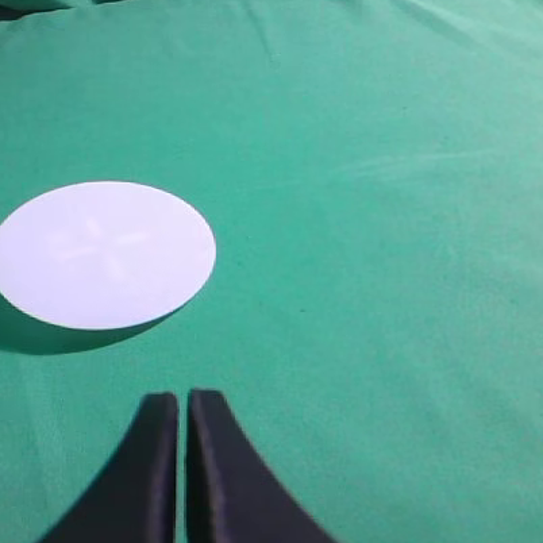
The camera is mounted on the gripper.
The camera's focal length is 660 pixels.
Where does the white disc near x=96, y=255 sit laterally compared with the fingertips?
4.3 cm left
Tool tip moves 50 cm along its heading. Still short of the white disc near x=96, y=255 afterwards?
No
